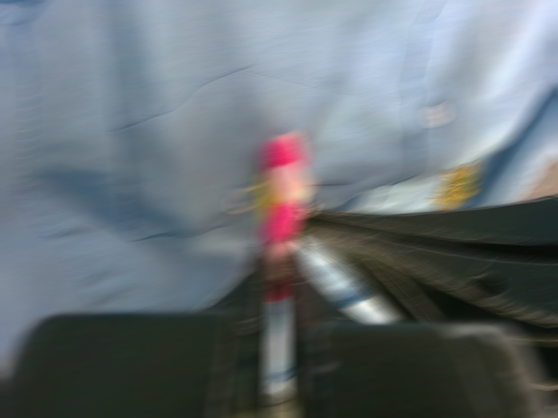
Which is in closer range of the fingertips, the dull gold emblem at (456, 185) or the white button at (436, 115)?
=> The white button.
